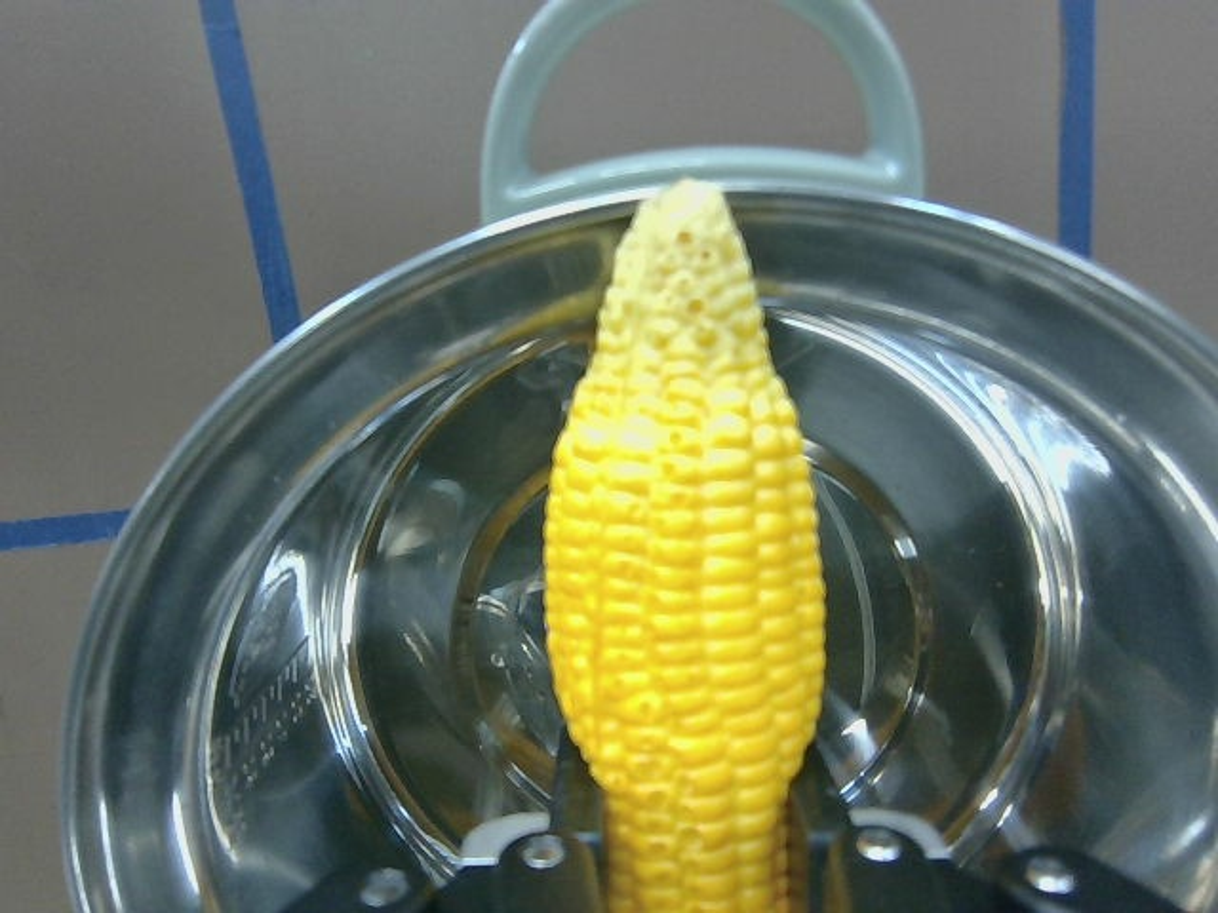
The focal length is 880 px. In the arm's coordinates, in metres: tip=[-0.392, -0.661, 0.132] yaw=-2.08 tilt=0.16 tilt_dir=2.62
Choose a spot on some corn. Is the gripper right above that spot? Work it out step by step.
Corn: pixel (682, 546)
Where the gripper would land: (682, 775)
Gap right in the picture ~ -0.002 m
Gap up in the picture ~ 0.049 m
Picture right, in the arm's axes = (cos(yaw), sin(yaw)) = (cos(-2.08), sin(-2.08)) = (-0.487, -0.873)
Picture up, in the arm's axes = (-sin(yaw), cos(yaw)) = (0.873, -0.487)
Move = gap right * picture right + gap up * picture up = -0.002 * (-0.487, -0.873) + 0.049 * (0.873, -0.487) = (0.044, -0.022) m
New position = tip + move = (-0.392, -0.661) + (0.044, -0.022) = (-0.348, -0.683) m
Distance to move = sqrt(0.044**2 + (-0.022)**2) = 0.049 m
Lined up (within 0.02 m)? 0.049 >= 0.02, so no
